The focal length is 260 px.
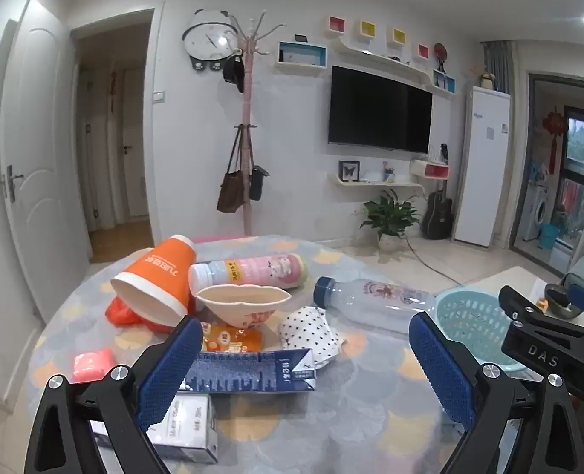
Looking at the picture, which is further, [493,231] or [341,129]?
[493,231]

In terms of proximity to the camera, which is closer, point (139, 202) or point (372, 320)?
point (372, 320)

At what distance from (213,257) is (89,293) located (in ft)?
0.833

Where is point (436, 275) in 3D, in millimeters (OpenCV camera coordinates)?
(1143, 303, 1842)

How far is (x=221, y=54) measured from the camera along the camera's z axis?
4.803 ft

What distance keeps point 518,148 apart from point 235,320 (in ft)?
10.902

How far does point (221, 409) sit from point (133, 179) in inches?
138.37

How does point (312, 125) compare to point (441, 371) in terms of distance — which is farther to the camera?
point (312, 125)

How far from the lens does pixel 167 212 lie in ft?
5.875

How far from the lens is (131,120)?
2.673 meters

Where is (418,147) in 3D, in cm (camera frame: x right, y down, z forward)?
(118.3, -85.6, 217.1)

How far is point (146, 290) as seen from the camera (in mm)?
258

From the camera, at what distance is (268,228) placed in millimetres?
2067

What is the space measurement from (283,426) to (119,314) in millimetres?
262

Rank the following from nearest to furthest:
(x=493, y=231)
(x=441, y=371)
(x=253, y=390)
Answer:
(x=441, y=371) → (x=253, y=390) → (x=493, y=231)

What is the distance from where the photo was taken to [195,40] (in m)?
1.359

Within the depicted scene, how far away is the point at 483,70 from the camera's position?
2.005m

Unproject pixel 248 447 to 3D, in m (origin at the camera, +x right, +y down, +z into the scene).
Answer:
(-0.041, 0.181, 0.171)

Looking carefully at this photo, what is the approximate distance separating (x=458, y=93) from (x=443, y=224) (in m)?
1.540

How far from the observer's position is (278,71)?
5.420ft

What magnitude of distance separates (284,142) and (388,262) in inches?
49.67

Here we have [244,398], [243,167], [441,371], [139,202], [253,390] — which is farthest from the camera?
[139,202]

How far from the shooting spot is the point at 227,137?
5.681 ft
